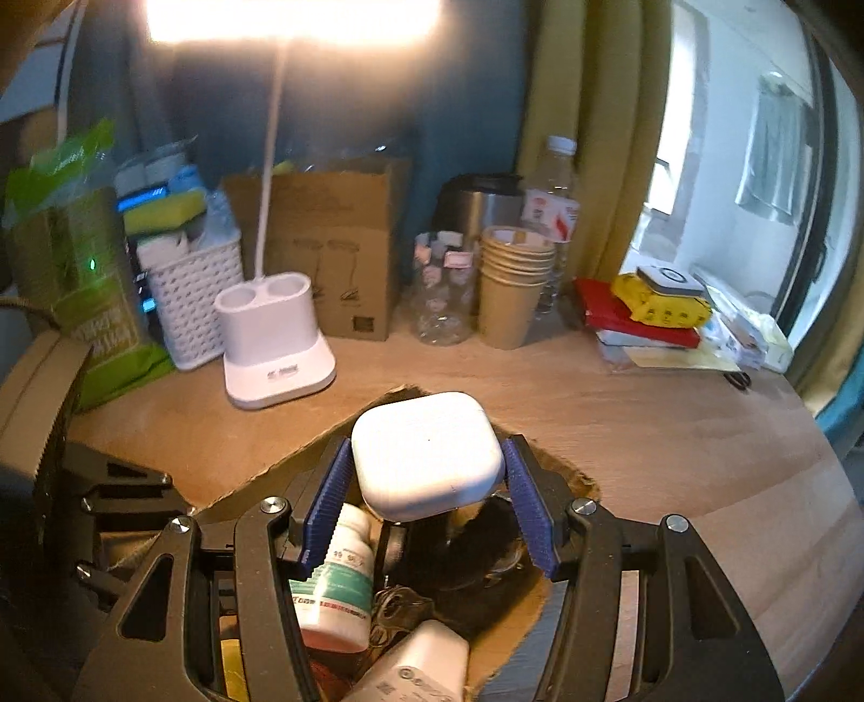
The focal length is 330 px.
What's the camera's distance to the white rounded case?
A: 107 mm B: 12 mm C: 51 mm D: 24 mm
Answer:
A
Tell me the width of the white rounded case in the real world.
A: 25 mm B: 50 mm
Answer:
B
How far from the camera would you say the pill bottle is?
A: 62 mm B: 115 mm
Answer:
B
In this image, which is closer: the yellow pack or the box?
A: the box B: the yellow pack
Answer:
A
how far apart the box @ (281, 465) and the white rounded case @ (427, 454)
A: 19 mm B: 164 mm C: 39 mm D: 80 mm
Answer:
D
